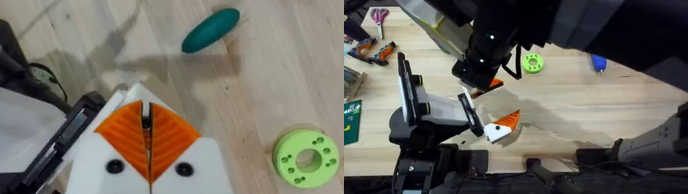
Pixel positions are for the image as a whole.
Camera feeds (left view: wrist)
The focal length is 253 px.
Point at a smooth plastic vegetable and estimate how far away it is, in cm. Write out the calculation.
Position in the image: (211, 30)
Edge pixels: (183, 51), (237, 10)
Span in pixels = √((237 - 183)² + (51 - 10)²) = 68 px
Real span ≈ 9.0 cm
Depth = focal length · real span / span in pixels = 253 · 9.0 / 68 = 33.5 cm
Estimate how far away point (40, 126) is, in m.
0.190
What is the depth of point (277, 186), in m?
0.403
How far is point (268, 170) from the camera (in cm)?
40.0
